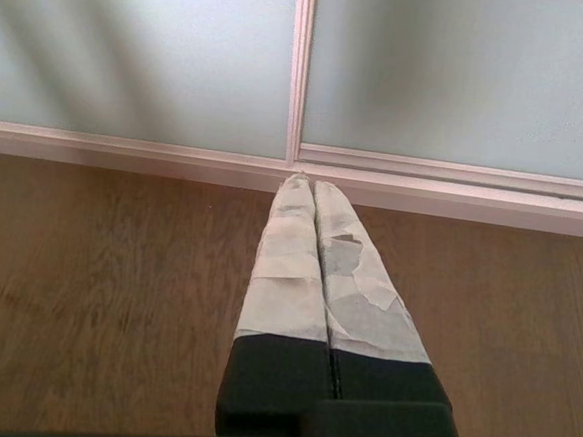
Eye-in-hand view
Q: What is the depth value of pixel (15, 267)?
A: around 27.2 inches
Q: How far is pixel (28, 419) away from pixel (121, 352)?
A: around 6.1 inches
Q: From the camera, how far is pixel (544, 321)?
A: around 27.9 inches
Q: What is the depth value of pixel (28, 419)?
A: around 23.7 inches
